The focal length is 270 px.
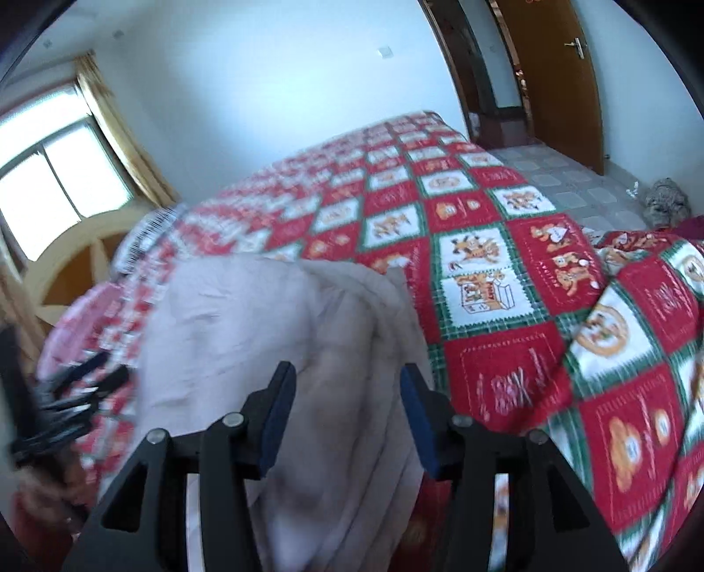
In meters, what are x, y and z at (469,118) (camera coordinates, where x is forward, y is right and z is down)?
(1.634, 1.001, -1.453)

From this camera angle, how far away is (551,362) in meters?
0.149

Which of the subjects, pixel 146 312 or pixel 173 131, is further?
pixel 173 131

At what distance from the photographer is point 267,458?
67 mm

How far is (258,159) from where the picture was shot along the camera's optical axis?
6.483 feet

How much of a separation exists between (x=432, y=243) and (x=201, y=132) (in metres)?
2.413

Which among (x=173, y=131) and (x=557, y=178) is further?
(x=173, y=131)

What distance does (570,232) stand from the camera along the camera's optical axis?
214mm

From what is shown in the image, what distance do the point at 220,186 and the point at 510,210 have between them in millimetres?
2446

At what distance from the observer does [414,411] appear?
92 mm

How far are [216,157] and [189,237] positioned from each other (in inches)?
60.09

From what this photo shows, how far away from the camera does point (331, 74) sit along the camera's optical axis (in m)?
1.490

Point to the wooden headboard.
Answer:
(74,260)

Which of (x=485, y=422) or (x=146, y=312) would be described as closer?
(x=485, y=422)

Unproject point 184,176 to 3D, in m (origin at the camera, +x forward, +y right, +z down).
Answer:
(2.009, -1.498, -1.156)

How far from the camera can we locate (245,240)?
0.548m

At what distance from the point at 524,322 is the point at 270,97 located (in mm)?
2264

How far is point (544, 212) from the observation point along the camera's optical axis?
25.9cm
